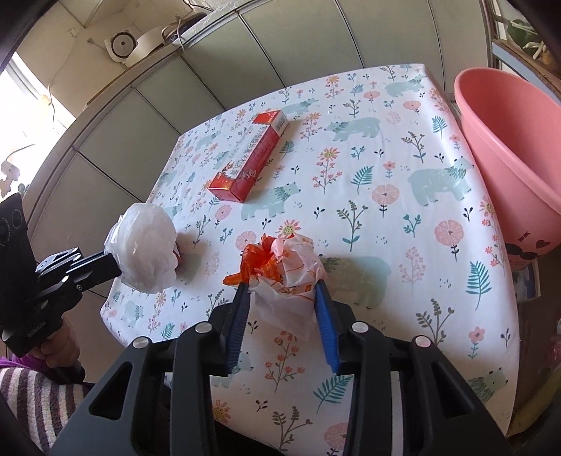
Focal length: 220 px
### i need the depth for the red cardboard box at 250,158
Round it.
about 23 centimeters

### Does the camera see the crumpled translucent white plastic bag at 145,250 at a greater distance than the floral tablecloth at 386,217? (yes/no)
no

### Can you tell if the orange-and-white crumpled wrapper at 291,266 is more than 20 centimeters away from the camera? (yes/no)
no

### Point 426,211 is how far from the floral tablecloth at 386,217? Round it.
about 3 centimeters

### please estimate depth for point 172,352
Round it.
about 7 centimeters

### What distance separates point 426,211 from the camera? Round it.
about 14 centimeters

